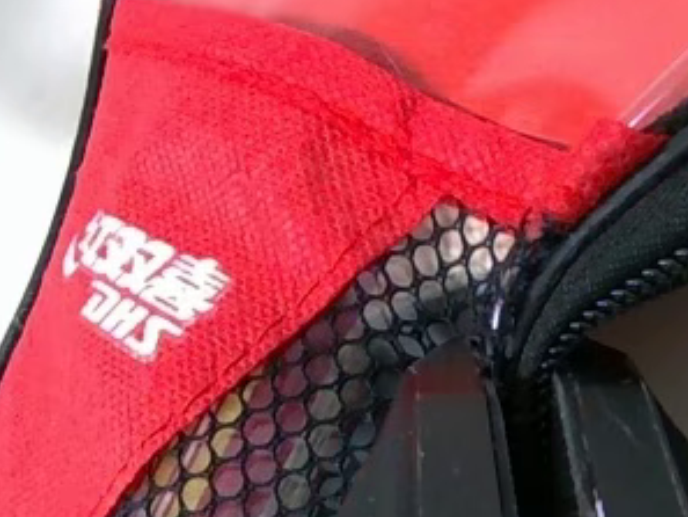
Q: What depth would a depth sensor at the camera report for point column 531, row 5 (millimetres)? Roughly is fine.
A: Approximately 112 mm.
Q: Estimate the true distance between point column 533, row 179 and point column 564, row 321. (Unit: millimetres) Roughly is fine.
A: About 20 mm.
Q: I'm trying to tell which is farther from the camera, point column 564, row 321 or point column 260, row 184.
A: The farther one is point column 260, row 184.
